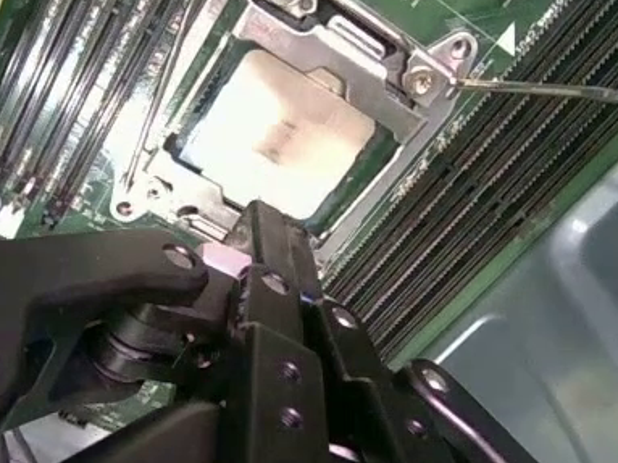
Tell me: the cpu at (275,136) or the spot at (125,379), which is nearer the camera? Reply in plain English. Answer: Between the cpu at (275,136) and the spot at (125,379), the one that comes first in depth is the spot at (125,379).
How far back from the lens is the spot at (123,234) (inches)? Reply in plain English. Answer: The spot at (123,234) appears at a camera distance of 4.2 inches.
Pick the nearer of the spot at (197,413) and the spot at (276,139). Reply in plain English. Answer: Comparing how far the spot at (197,413) and the spot at (276,139) are from the camera, the nearer is the spot at (197,413).
